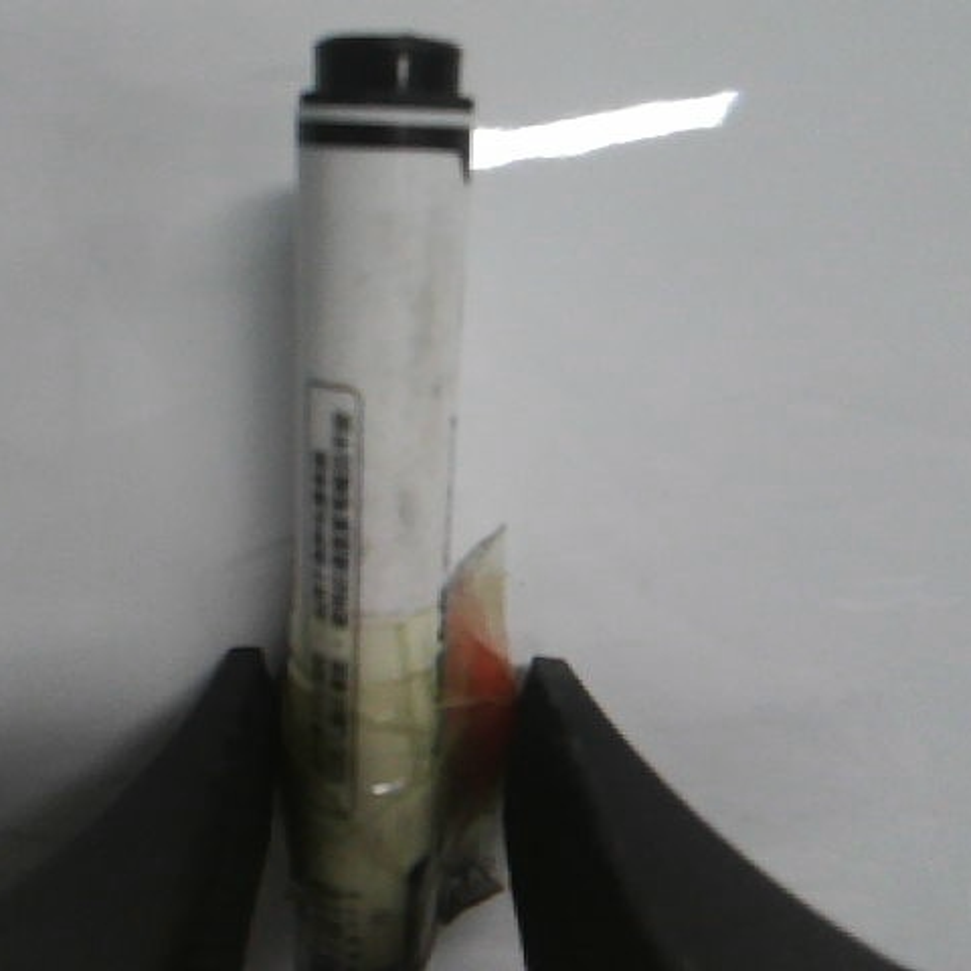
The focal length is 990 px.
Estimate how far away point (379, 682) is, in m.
0.10
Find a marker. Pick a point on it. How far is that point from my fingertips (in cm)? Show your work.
Where the fingertips would meet: pixel (396, 728), depth ≈ 11.6 cm
Marker: pixel (383, 112), depth ≈ 7.9 cm
Ahead = object depth − fingertip depth = 7.9 − 11.6 = -3.7 cm
Right of the fingertips ≈ -0.1 cm
Down from the fingertips ≈ -5.9 cm
Straight-line distance = √(ahead² + right² + down²) = √((-3.7)² + (-0.1)² + (-5.9)²) = 7.0 cm
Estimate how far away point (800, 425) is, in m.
0.12
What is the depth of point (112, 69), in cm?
9.8
